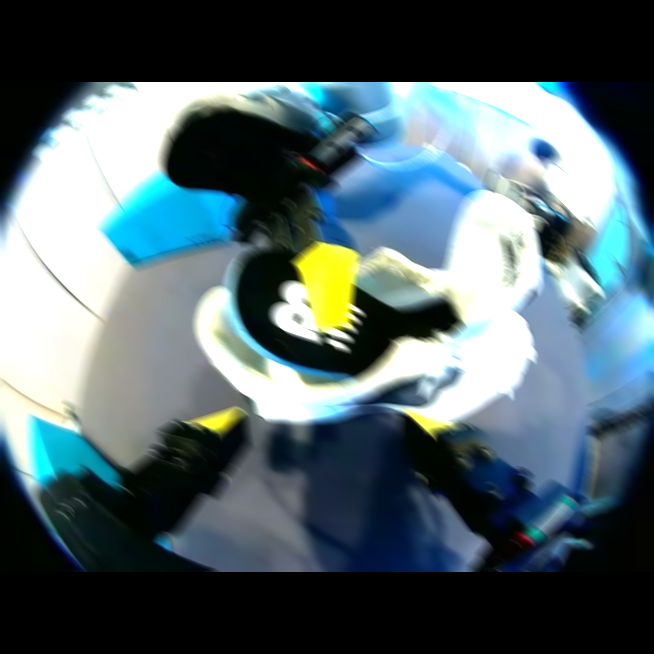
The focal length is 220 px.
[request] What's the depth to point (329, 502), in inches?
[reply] 5.8 in
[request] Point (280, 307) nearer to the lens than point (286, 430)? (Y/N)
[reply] Y
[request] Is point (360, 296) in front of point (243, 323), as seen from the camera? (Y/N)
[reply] N
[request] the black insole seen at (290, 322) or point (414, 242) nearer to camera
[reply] the black insole seen at (290, 322)
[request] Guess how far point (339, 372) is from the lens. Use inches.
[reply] 4.2 in
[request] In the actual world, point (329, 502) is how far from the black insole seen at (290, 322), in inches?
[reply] 6.5 in
